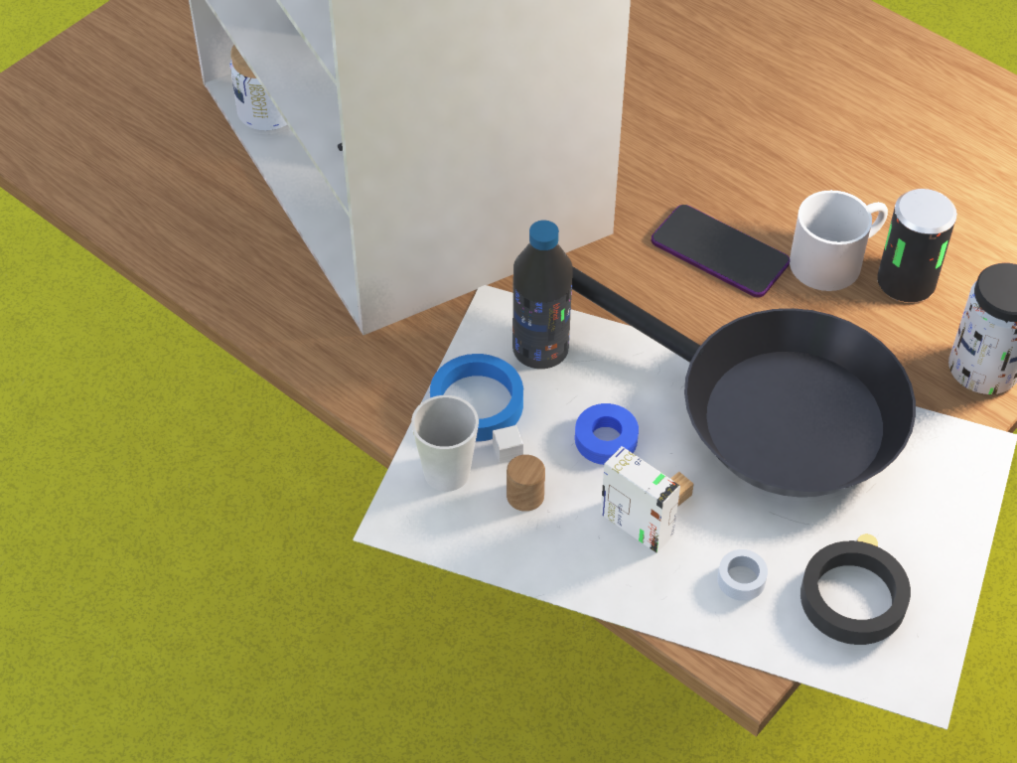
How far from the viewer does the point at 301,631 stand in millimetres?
2649

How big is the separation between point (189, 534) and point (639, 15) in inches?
41.82

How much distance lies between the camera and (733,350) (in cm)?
193.8

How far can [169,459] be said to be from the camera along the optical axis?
2.837 meters

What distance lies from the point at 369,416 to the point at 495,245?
0.239 metres

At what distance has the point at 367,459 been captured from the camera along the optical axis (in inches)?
111.78

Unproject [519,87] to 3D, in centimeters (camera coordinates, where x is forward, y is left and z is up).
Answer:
(181.0, -1.2, 29.6)

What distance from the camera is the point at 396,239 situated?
1886 mm

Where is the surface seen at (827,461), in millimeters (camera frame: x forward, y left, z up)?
(1867, -332, -83)

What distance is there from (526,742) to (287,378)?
2.738 feet

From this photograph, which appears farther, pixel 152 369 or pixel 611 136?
pixel 152 369

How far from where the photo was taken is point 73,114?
218.6 centimetres

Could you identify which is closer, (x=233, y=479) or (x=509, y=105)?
(x=509, y=105)

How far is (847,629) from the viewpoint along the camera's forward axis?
67.81 inches

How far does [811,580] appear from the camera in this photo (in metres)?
1.756

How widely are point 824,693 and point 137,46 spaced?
131.2 centimetres

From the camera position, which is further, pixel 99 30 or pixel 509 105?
pixel 99 30

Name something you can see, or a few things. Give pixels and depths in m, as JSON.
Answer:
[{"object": "mug", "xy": [835, 227], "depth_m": 2.045}, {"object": "cylinder", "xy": [525, 483], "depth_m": 1.796}]
